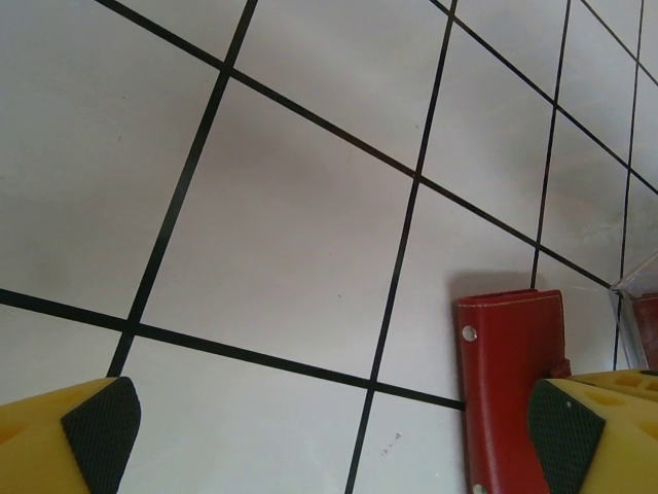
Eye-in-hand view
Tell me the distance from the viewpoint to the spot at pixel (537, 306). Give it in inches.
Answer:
About 8 in.
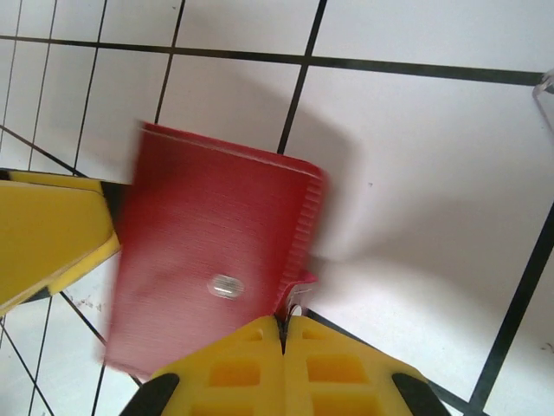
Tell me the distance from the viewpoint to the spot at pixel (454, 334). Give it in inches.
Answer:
About 4 in.
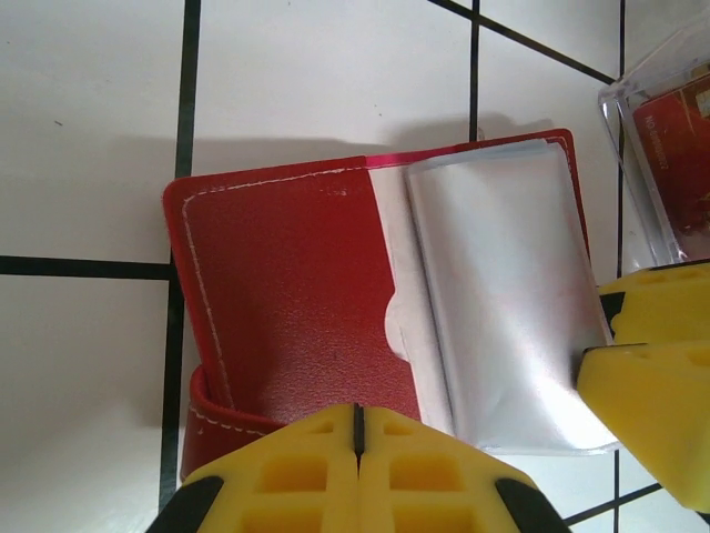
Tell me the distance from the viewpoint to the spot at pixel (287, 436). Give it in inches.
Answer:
About 3 in.
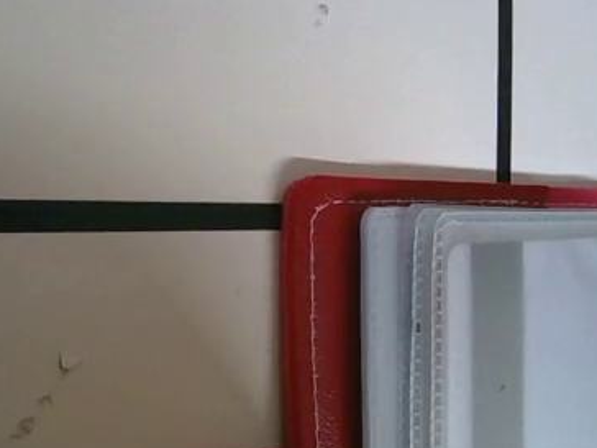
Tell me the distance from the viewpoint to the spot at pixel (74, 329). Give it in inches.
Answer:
About 3 in.
